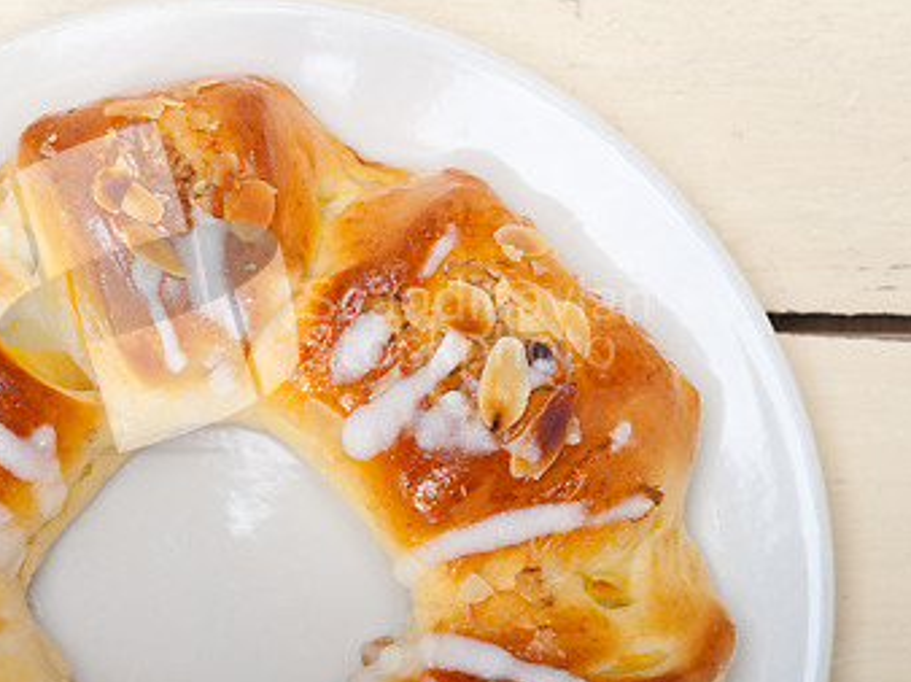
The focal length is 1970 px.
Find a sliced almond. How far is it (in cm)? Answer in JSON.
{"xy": [505, 384], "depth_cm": 37.9}
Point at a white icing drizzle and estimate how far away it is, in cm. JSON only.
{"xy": [462, 664], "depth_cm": 37.9}
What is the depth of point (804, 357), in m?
0.435
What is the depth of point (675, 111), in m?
0.444
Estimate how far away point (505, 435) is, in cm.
38.0
